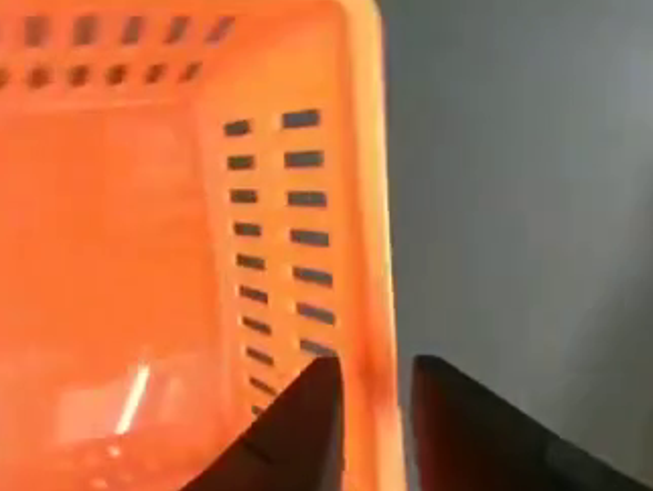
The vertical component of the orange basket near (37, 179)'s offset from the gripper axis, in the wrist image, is 25 millimeters up.
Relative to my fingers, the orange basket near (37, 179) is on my left.
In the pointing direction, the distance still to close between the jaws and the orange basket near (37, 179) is 57 millimeters.
